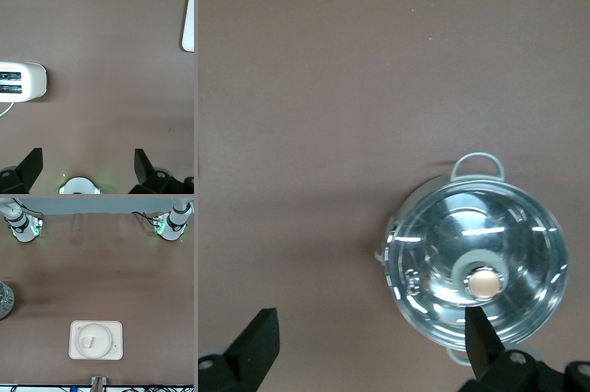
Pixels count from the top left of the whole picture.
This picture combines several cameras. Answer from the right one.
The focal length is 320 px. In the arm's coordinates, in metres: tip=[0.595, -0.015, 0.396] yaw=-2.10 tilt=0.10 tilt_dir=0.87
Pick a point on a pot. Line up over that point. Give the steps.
Pot: pixel (476, 261)
Where the gripper would land: (402, 219)
Error right in the picture ≈ 0.095 m
Error up in the picture ≈ -0.043 m
Picture right, in the arm's axes = (cos(yaw), sin(yaw)) = (cos(-2.10), sin(-2.10)) = (-0.505, -0.863)
Picture up, in the arm's axes = (-sin(yaw), cos(yaw)) = (0.863, -0.505)
Move = error right · picture right + error up · picture up = 0.095 · (-0.505, -0.863) + (-0.043) · (0.863, -0.505) = (-0.085, -0.060) m
Goal = tip + move = (0.595, -0.015) + (-0.085, -0.060) = (0.510, -0.075) m
Distance to move = √((-0.085)² + (-0.060)²) = 0.104 m
Already lined up (within 0.02 m)? 0.104 ≥ 0.02, so no
